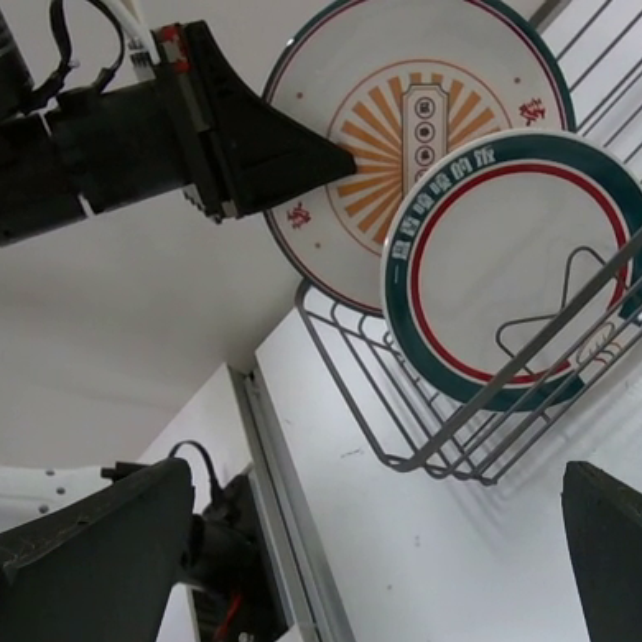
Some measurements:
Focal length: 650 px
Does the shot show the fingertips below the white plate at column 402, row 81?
Yes
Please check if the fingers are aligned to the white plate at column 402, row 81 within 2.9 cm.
No
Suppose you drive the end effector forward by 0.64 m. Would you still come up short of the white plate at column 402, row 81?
No
